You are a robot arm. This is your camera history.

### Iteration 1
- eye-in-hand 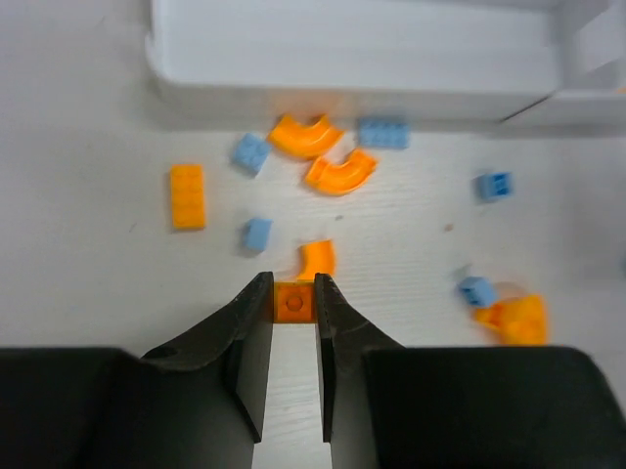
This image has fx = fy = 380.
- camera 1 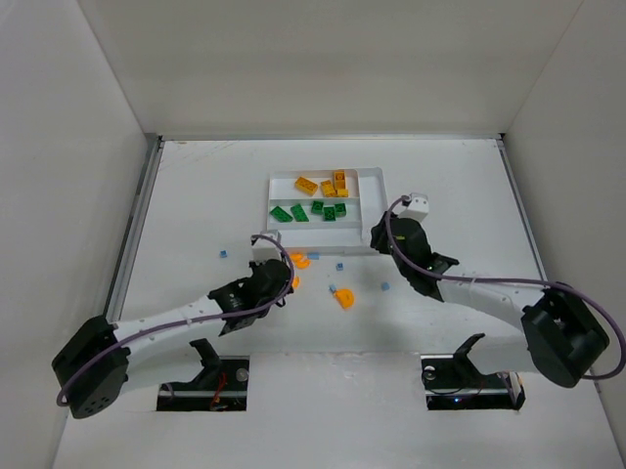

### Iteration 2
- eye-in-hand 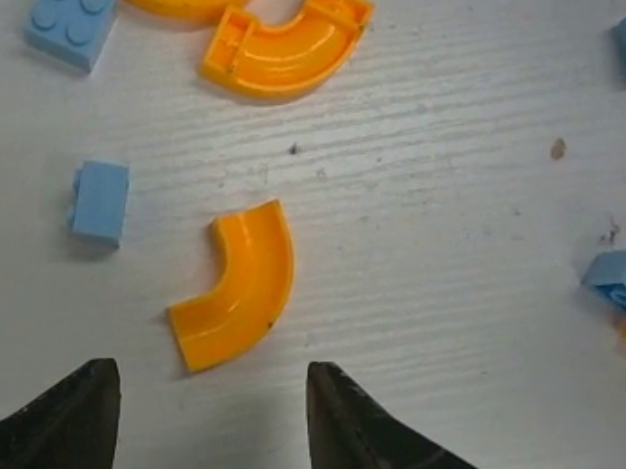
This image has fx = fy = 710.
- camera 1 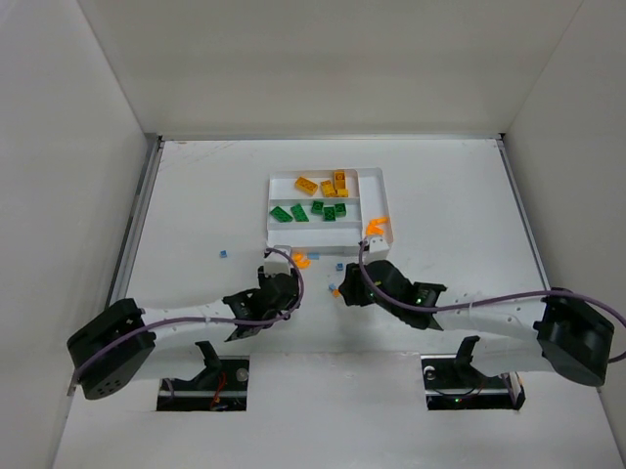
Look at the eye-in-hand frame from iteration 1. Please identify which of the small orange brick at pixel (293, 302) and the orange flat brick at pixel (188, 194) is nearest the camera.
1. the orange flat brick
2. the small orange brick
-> 2. the small orange brick
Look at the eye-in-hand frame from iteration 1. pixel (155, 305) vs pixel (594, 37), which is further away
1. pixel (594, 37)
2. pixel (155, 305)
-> 1. pixel (594, 37)
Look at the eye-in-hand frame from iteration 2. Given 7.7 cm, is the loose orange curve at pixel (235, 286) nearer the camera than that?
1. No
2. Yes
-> 1. No
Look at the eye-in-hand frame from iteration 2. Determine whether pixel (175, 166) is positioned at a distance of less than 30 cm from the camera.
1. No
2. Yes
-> 2. Yes
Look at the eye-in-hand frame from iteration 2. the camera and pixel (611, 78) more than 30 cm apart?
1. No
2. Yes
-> 1. No
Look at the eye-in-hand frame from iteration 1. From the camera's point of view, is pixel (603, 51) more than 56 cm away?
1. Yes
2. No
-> 2. No
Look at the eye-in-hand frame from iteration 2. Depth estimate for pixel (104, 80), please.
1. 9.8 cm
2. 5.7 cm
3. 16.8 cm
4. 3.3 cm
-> 3. 16.8 cm
